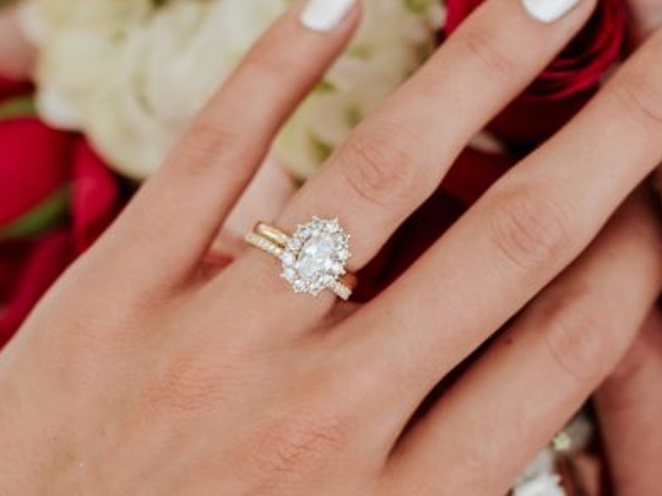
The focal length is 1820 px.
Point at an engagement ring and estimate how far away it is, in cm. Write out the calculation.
Location: (309, 255)
Edge pixels: (254, 226), (353, 279)
Apparent span = sqrt((353 - 254)^2 + (279 - 226)^2) = 112 px
Physical span ≈ 1.8 cm
Depth = focal length * physical span / apparent span = 1820 * 1.8 / 112 = 29.2 cm
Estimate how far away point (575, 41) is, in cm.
29.9
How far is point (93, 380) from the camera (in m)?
0.295
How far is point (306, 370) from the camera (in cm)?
29.0
